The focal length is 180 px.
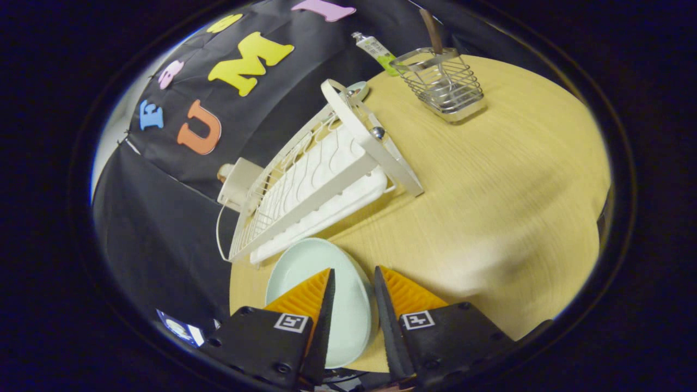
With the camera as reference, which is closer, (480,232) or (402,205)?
(480,232)

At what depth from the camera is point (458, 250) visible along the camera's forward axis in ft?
0.39

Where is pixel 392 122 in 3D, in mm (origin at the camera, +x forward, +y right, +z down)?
(270, 67, -154)

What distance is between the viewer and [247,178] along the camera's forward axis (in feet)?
1.84

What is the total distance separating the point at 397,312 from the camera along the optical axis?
75 mm

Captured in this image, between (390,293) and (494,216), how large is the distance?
0.345 ft

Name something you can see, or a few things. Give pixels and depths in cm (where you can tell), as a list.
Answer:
- wire basket (444,86)
- wooden table (490,207): 11.3 cm
- white dish rack (316,179)
- pale mint plate (348,321)
- white box (238,182): 51.6 cm

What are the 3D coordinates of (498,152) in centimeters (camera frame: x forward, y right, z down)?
(12.1, 14.2, -5.3)

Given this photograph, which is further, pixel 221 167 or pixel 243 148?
pixel 243 148

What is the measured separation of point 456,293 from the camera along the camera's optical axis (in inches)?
3.91

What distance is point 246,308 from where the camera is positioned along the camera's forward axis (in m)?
0.06

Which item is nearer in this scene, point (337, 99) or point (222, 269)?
point (337, 99)

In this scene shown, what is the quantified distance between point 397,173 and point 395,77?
0.46 meters

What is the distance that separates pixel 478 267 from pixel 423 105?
27.2cm

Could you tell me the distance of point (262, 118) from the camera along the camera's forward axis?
64.4 centimetres

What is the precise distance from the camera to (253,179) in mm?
583

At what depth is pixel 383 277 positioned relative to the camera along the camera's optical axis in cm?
11.8

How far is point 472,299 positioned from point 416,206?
11.7 centimetres
